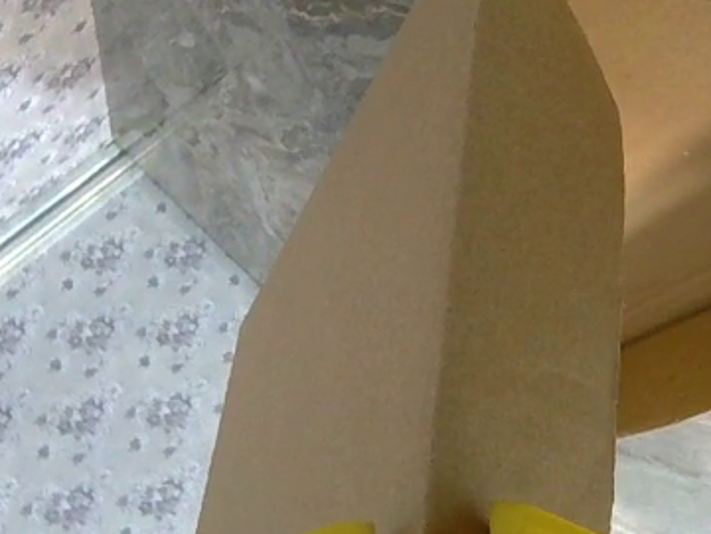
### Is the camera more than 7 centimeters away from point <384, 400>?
Yes

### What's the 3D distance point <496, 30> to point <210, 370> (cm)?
Estimated: 76 centimeters.

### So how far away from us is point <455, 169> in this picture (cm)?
Around 11 centimeters.

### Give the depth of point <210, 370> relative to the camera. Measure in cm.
That's 85 centimeters.

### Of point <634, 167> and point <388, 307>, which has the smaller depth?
That's point <388, 307>.

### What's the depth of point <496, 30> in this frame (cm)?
Approximately 13 centimeters.

